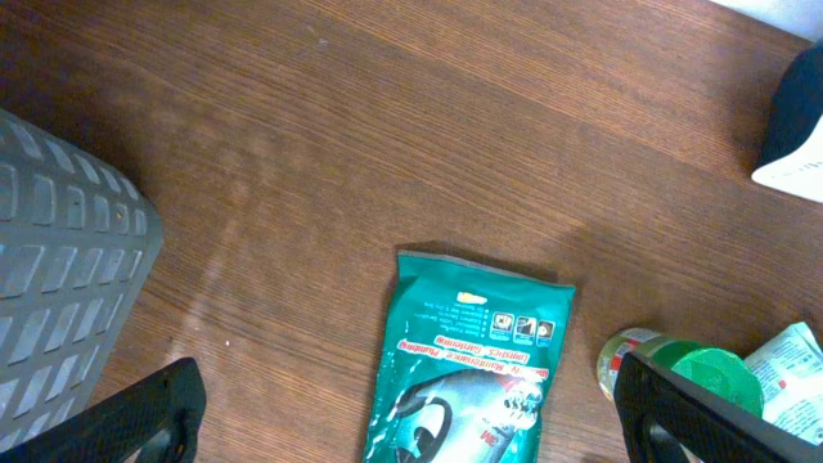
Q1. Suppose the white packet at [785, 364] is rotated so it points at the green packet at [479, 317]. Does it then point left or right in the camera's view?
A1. left

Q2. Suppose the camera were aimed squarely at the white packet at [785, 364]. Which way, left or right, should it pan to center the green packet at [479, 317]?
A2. left

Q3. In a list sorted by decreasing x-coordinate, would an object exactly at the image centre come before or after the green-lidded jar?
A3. after

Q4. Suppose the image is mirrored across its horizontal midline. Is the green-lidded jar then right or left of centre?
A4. right

